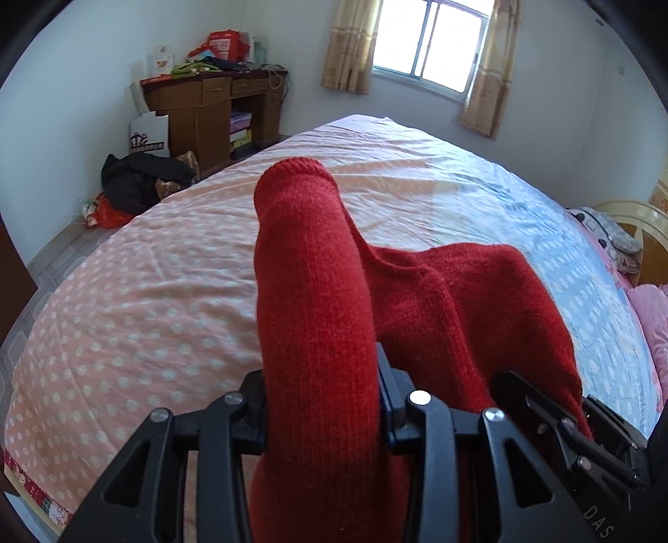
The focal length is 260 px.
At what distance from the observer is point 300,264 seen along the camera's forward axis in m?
0.103

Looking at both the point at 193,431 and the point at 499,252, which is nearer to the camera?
the point at 193,431

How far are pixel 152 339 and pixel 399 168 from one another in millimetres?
538

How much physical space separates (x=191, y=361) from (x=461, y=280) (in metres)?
0.179

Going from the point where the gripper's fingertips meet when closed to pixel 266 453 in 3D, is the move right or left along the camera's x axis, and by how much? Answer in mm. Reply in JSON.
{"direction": "left", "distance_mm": 19}

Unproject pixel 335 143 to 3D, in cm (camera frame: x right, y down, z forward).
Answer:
(2.3, -34.8, 55.9)

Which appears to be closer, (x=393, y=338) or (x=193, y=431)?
(x=193, y=431)

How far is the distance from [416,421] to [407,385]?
0.018 m

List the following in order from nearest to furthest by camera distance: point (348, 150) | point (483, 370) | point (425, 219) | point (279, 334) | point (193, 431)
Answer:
1. point (193, 431)
2. point (279, 334)
3. point (483, 370)
4. point (425, 219)
5. point (348, 150)

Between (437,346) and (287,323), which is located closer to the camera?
(287,323)

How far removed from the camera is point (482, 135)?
5.140ft

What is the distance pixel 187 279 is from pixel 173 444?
0.163 meters

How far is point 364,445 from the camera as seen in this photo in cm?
6.9

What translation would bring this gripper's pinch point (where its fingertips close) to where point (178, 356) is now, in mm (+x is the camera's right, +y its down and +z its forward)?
(-101, 14, 20)

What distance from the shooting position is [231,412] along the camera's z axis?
70 mm

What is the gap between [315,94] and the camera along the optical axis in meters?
1.791

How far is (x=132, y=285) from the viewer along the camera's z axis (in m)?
0.180

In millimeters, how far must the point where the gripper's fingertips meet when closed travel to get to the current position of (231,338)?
76

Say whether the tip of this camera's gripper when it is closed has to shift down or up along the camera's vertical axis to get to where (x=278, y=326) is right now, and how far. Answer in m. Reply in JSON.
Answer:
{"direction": "up", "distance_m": 0.020}

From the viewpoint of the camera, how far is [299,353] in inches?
3.19

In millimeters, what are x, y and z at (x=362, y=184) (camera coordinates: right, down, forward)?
(59, -163, 390)

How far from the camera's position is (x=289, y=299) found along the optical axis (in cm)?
9.5

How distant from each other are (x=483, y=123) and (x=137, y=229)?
224.6 centimetres

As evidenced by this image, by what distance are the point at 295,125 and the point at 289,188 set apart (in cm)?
238.1

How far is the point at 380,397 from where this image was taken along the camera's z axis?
8.2cm

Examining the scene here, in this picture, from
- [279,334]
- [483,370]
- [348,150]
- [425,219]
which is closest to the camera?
[279,334]

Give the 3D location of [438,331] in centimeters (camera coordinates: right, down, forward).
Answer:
(5.5, 2.2, 11.5)
